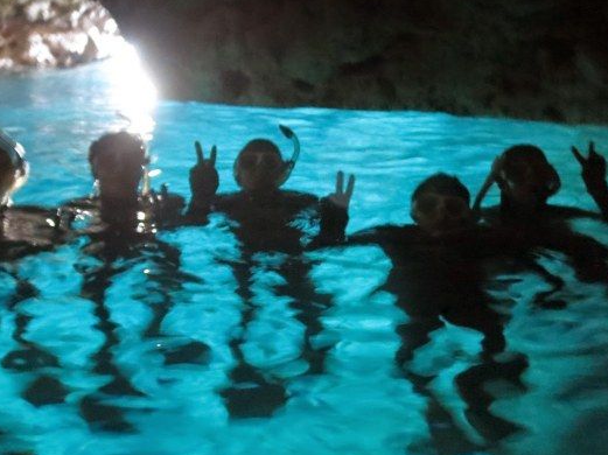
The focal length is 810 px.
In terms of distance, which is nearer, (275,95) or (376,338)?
(376,338)

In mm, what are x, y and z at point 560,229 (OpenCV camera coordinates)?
(1465, 9, 4690)

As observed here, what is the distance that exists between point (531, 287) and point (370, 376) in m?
1.34

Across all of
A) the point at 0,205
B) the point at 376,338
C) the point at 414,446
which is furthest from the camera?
the point at 0,205

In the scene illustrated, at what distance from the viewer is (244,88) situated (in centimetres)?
508

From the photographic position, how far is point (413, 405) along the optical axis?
11.3 feet

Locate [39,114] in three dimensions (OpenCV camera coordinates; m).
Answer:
(-3.66, -1.56, 11.02)

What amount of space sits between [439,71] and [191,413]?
8.34 ft

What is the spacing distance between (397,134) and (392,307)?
16.0 feet

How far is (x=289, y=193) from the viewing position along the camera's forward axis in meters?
5.27

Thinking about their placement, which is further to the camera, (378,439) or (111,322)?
(111,322)

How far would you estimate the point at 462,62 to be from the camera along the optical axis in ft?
15.6

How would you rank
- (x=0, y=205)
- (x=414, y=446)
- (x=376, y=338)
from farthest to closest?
(x=0, y=205), (x=376, y=338), (x=414, y=446)

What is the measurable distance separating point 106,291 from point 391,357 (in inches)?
69.7

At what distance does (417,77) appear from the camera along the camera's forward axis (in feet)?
15.8

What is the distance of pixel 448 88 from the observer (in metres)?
4.89

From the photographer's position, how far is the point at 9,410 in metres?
3.43

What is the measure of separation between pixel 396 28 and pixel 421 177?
10.4 ft

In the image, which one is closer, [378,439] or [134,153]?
[378,439]

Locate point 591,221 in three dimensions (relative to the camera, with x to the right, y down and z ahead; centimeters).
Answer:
(198, -5, 566)

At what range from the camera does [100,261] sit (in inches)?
199

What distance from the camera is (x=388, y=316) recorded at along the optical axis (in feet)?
14.3

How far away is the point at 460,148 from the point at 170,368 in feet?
18.0
